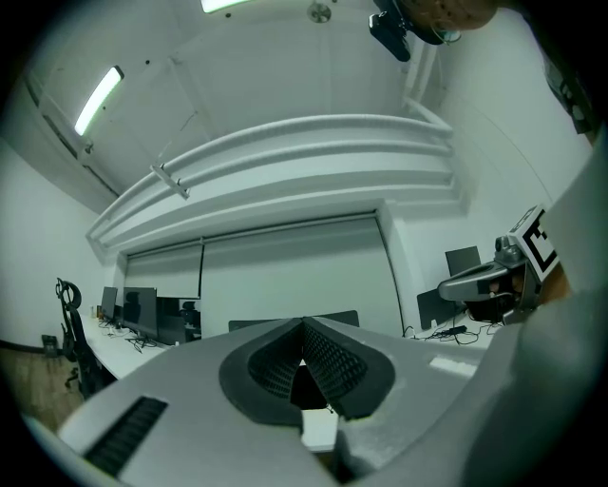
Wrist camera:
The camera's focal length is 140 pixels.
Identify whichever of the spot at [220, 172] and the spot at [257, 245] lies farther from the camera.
The spot at [257, 245].
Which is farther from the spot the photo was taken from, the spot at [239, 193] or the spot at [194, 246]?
The spot at [194, 246].
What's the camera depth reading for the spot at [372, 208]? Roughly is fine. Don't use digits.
One hundred twenty-one centimetres.
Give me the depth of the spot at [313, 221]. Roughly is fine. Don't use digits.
One hundred twenty-seven centimetres.
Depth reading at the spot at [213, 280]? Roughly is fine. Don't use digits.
One hundred twenty centimetres.
